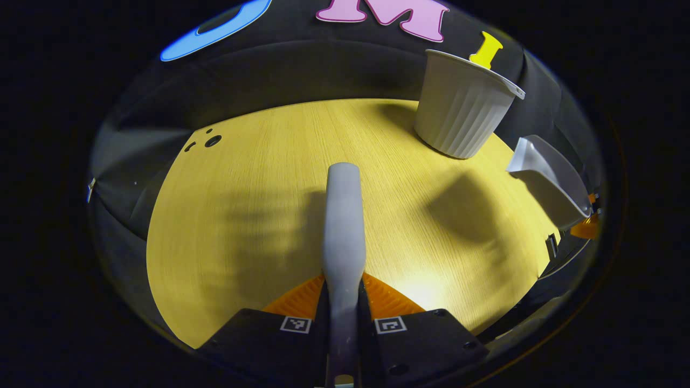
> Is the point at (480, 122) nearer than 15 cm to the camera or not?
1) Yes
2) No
2
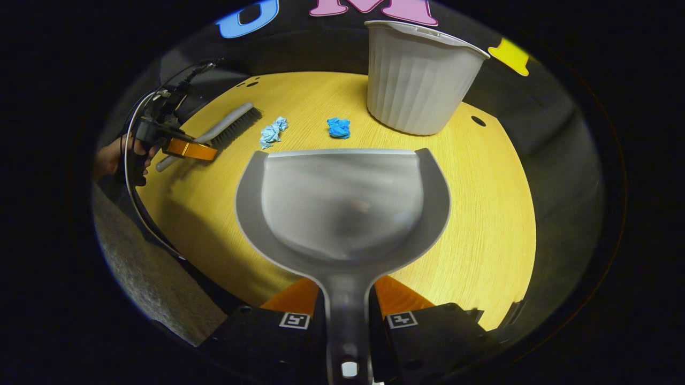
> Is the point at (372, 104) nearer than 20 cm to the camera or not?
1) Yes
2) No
2
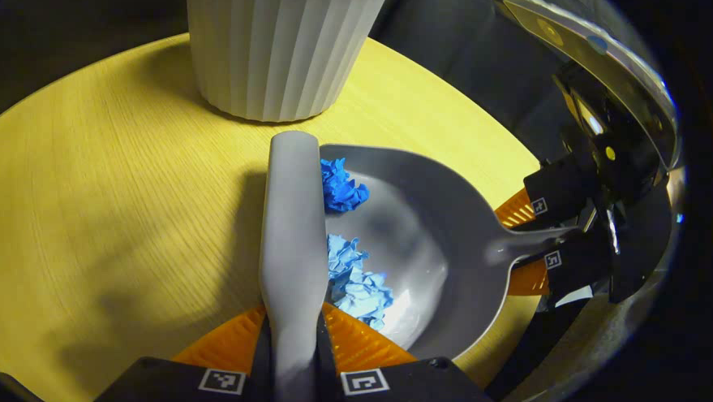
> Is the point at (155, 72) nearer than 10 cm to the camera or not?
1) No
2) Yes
1
